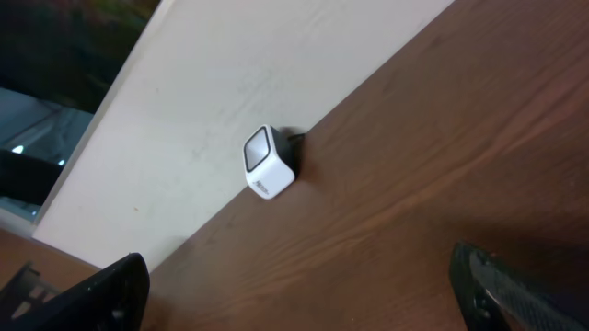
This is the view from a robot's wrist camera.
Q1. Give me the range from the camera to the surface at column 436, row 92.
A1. 37.9 centimeters

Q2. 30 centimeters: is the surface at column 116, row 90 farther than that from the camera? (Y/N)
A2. Y

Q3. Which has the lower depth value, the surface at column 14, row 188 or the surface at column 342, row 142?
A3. the surface at column 342, row 142

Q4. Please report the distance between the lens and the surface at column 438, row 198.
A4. 28.1 centimeters

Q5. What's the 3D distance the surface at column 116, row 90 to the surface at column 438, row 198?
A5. 63.5 centimeters

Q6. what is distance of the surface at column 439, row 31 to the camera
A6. 46.8 centimeters

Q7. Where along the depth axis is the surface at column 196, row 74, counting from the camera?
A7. 59.0 centimeters

